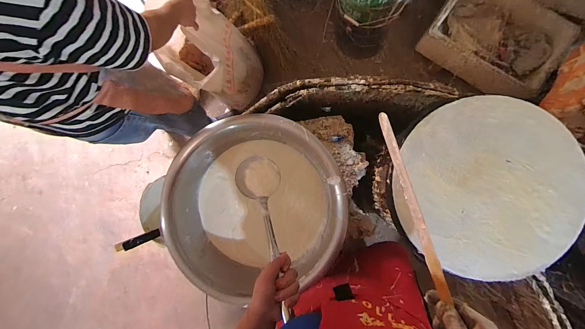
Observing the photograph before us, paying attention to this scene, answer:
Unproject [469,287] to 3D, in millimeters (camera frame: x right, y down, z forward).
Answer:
(745, 517, 1110)

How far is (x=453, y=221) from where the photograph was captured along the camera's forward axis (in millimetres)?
563

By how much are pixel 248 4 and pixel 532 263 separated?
136.9cm

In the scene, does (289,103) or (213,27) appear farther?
(213,27)

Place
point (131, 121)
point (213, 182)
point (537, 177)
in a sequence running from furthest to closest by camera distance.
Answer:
point (213, 182)
point (131, 121)
point (537, 177)

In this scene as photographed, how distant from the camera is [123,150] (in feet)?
5.27

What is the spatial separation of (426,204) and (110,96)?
0.75 meters

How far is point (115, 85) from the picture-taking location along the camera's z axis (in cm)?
61.6

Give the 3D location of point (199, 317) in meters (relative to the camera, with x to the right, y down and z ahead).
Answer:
(-0.514, 0.846, 1.461)

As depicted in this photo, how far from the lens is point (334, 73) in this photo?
1.52 m

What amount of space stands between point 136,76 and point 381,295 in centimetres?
77.6

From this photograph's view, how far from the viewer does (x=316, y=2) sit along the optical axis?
1.52m

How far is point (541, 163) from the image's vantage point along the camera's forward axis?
0.56 m

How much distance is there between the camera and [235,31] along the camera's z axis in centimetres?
102.0

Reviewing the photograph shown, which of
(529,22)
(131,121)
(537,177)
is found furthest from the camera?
(529,22)

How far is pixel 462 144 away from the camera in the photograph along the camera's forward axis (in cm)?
56.4

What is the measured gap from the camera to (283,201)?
0.80 m

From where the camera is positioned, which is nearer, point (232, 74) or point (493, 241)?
point (493, 241)

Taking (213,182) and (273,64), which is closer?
(213,182)

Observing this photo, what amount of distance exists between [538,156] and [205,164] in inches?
32.75

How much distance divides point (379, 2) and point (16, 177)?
2236 millimetres

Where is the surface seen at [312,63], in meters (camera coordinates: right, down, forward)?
(0.114, -0.566, 1.474)

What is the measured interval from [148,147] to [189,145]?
955mm
